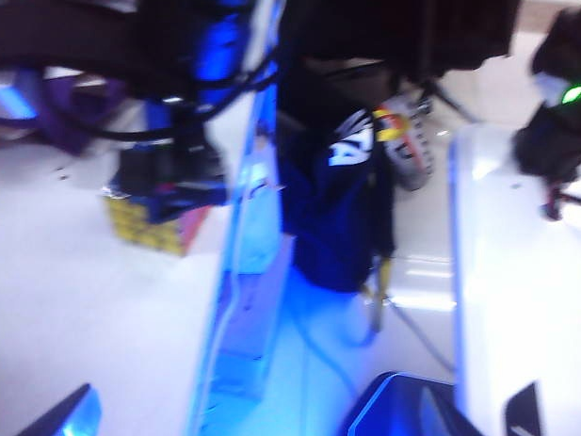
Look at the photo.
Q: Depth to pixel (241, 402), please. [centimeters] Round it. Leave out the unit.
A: 97
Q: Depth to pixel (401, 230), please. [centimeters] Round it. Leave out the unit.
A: 125
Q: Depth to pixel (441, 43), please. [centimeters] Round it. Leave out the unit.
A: 105
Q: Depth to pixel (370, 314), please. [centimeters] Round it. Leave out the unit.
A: 110
